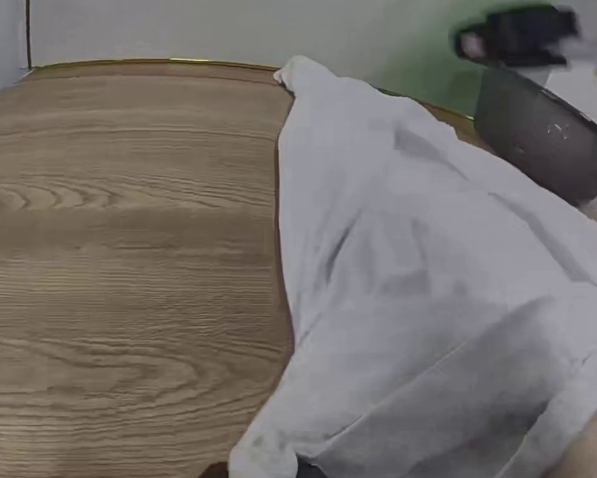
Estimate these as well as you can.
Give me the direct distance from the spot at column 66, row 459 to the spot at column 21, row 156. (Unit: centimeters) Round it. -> It comes to 25 cm.
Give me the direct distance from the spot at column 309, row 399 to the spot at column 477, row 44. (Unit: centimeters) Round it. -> It comes to 32 cm.
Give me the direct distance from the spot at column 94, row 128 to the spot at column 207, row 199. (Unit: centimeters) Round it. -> It comes to 16 cm.
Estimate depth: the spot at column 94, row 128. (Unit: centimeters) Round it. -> 28 cm.
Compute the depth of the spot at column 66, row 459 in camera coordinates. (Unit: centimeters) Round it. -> I'd say 9 cm.
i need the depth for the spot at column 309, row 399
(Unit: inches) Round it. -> It's 5 in away.
